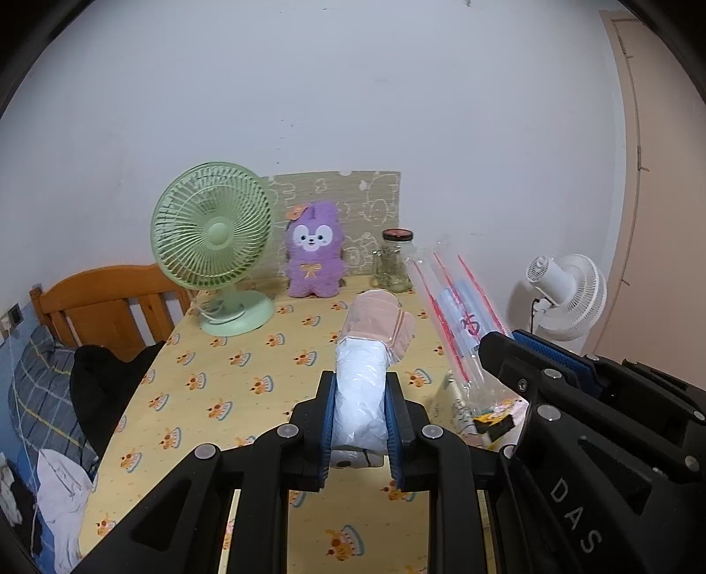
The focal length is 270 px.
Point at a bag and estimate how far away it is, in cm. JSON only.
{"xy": [454, 309], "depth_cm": 14.1}
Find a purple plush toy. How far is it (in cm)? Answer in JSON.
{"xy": [313, 251], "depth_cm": 59.2}
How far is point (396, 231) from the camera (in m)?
0.621
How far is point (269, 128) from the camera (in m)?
0.525
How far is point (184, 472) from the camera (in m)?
0.053
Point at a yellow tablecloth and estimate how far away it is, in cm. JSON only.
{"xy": [247, 361], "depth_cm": 43.2}
